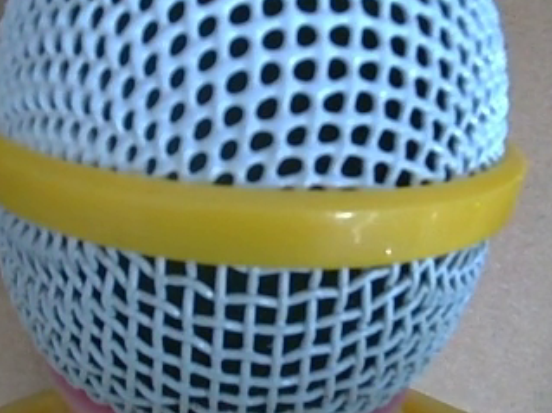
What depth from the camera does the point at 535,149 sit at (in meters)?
0.125

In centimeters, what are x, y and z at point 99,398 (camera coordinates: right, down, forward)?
(-1.5, 1.6, 5.7)

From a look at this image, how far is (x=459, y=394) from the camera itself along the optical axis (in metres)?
0.134

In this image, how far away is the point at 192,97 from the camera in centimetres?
4.6

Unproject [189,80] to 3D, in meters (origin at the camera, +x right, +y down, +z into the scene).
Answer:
(-0.006, -0.009, 0.046)

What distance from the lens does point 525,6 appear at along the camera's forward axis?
0.119m

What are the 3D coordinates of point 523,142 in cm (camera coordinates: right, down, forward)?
(4.3, -1.2, 12.5)

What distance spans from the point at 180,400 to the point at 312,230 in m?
0.018

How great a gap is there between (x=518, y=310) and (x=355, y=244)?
93 mm

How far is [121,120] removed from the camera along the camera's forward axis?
0.153 feet

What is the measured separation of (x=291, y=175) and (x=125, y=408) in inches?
0.98

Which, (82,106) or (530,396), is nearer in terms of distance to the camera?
(82,106)

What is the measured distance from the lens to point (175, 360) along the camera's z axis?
52 mm

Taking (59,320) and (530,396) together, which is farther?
(530,396)

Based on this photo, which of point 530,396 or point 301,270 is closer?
point 301,270

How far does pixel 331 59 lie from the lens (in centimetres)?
4.9

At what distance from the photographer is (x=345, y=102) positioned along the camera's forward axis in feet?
0.162

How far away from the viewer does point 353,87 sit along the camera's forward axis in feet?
0.160
